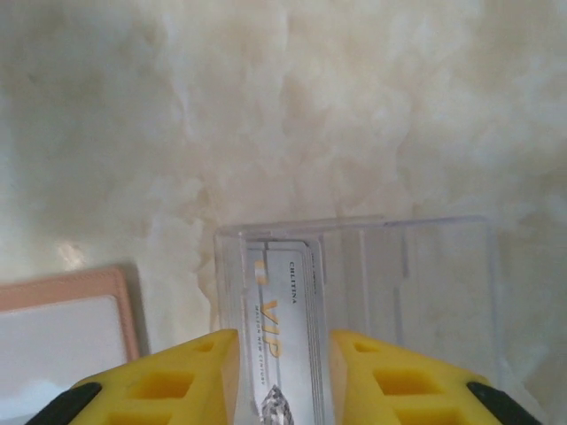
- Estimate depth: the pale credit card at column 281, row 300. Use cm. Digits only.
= 15.7
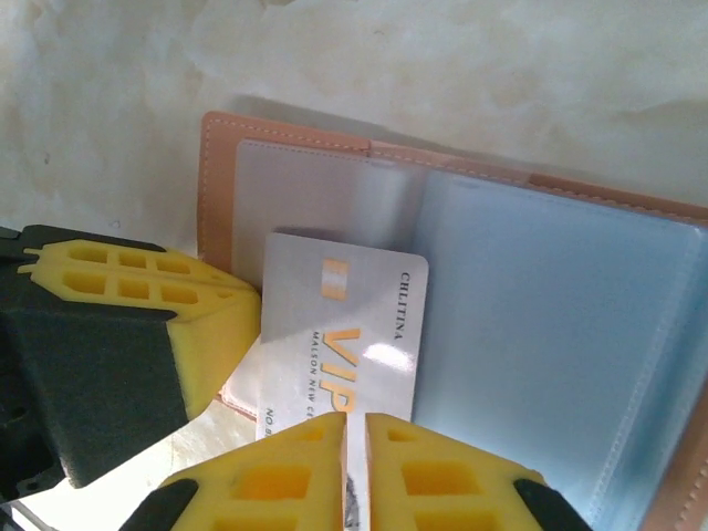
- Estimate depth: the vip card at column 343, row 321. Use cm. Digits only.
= 12.4
